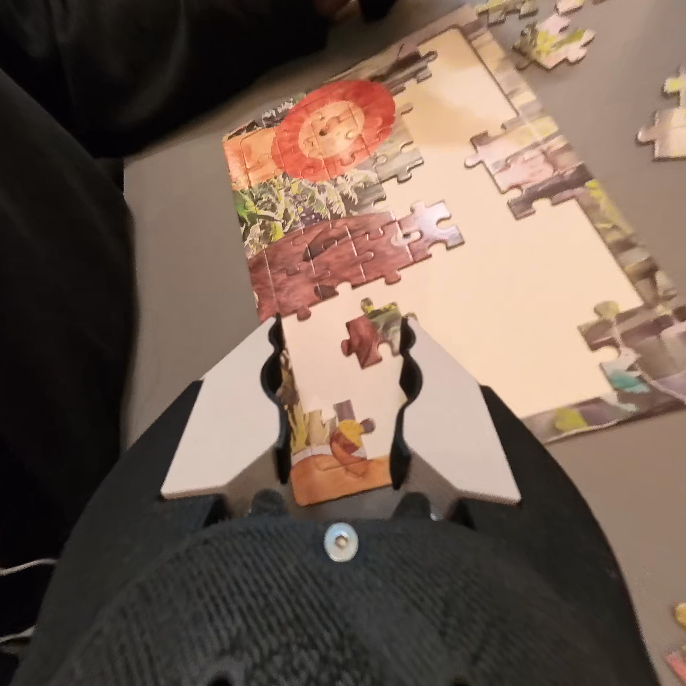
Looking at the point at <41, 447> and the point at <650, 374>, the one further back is the point at <41, 447>.
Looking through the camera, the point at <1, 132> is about 18 centimeters away.
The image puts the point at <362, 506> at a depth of 16 centimeters.
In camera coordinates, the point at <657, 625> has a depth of 12 centimeters.
